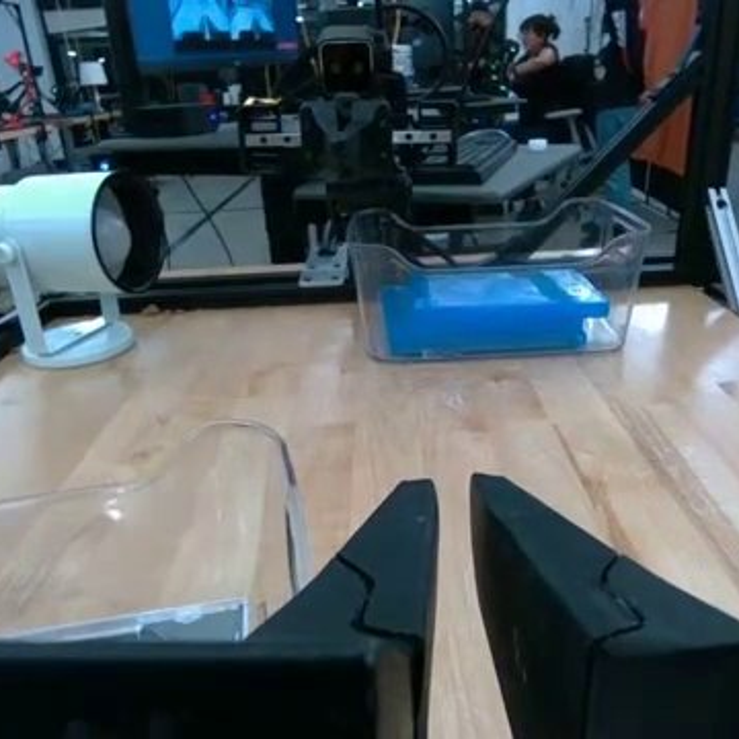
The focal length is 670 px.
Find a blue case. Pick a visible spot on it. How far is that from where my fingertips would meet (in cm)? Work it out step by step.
Where the fingertips would meet: pixel (446, 492), depth ≈ 11.0 cm
Blue case: pixel (483, 310), depth ≈ 59.2 cm
Ahead = object depth − fingertip depth = 59.2 − 11.0 = 48.2 cm
Right of the fingertips ≈ 7.7 cm
Down from the fingertips ≈ -7.7 cm
Straight-line distance = √(ahead² + right² + down²) = √(48.2² + 7.7² + (-7.7)²) = 49.4 cm
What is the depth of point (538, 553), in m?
0.08
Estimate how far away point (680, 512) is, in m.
0.39
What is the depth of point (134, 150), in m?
1.24
